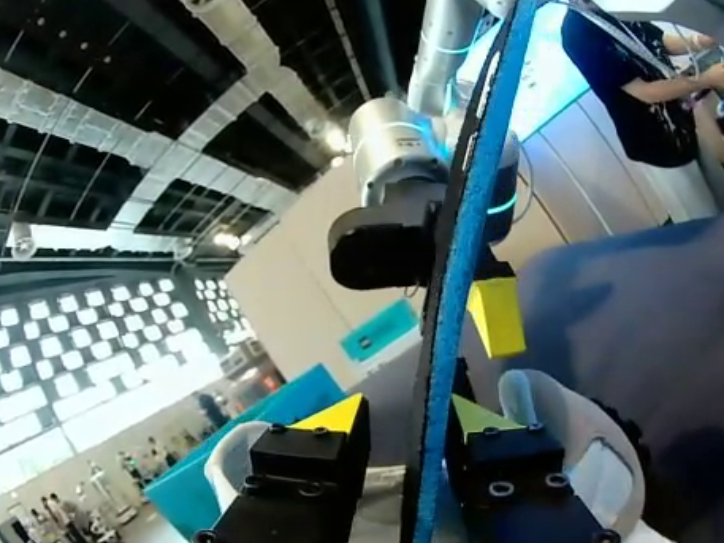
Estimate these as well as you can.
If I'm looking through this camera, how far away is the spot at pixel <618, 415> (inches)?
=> 6.9
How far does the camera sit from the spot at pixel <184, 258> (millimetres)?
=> 7385
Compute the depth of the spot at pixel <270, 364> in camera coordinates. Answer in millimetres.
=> 4031
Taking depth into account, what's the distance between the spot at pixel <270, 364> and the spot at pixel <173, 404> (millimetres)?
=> 3356
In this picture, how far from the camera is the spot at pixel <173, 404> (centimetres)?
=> 553.3
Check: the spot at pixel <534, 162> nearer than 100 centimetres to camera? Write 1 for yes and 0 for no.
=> 0
